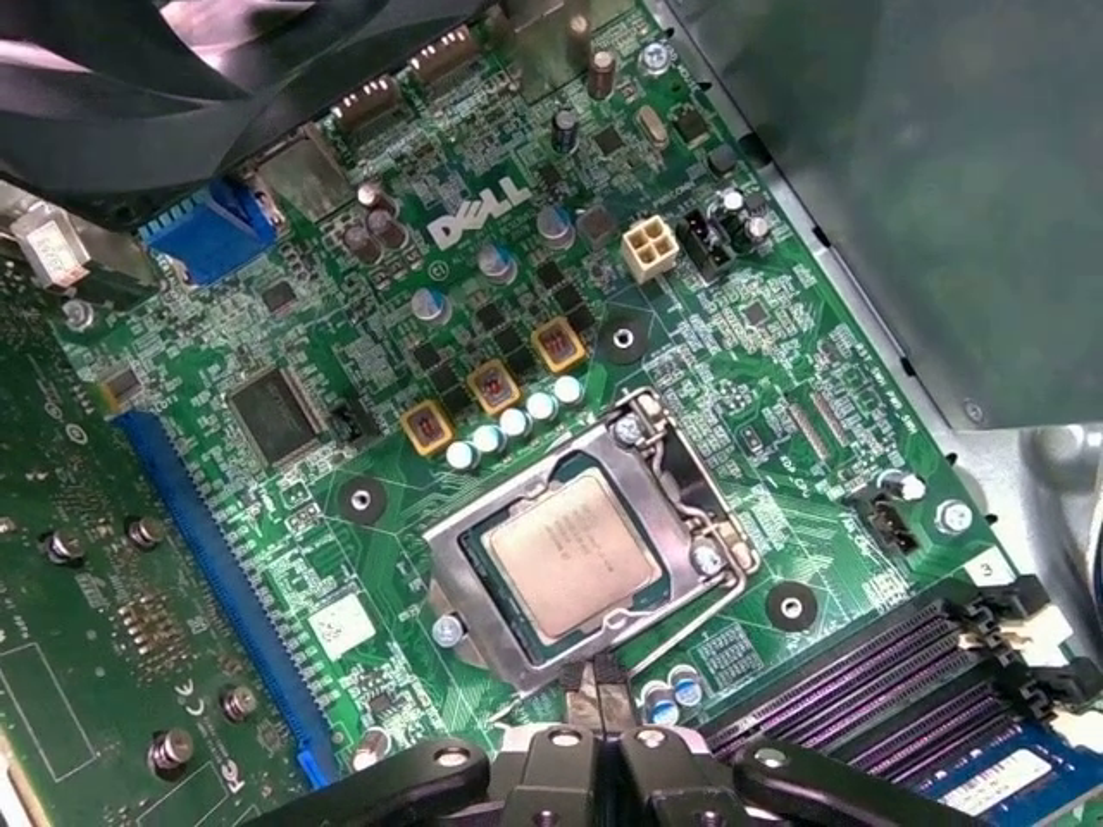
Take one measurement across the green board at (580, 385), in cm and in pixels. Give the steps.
True size ≈ 15.6 cm
Endpoints: (263, 595), (800, 241)
Apparent size = √((800 − 263)² + (595 − 241)²) = 643 px
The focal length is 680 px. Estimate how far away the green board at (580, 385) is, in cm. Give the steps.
Depth = focal length × true size ÷ apparent size = 680 × 15.6 ÷ 643 = 16.5 cm
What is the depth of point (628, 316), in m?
0.17
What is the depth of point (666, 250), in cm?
15.9
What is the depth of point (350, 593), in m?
0.16
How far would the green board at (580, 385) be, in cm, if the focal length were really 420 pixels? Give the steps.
Depth = focal length × true size ÷ apparent size = 420 × 15.6 ÷ 643 = 10.2 cm
